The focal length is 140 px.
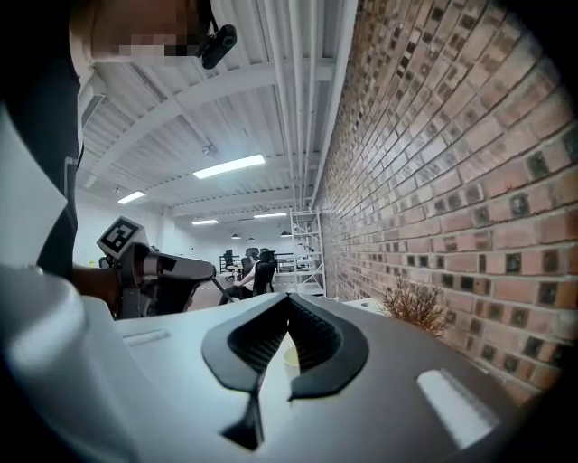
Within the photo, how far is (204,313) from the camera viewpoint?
67mm

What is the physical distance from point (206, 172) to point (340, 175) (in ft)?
6.38

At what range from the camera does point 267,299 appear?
3.71 inches

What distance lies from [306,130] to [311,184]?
6.636 ft

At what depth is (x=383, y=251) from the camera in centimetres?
68.7

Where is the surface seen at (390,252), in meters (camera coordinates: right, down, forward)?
(0.530, 0.133, 0.616)

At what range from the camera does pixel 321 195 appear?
101.13 inches

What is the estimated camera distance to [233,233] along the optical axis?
4.53 meters

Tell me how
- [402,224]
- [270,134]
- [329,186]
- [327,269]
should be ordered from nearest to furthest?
[402,224]
[329,186]
[270,134]
[327,269]

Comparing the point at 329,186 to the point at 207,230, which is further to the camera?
the point at 207,230

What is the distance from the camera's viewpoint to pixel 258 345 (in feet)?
0.23

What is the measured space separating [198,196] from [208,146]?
119.27 inches

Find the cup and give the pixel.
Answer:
[292,357]

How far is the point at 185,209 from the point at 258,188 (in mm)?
2872

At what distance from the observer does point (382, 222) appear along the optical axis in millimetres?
684

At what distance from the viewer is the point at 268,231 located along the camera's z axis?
4.61m

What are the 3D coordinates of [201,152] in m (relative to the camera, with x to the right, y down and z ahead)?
(-1.651, -1.413, 2.128)

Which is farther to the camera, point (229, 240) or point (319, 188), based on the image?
point (229, 240)
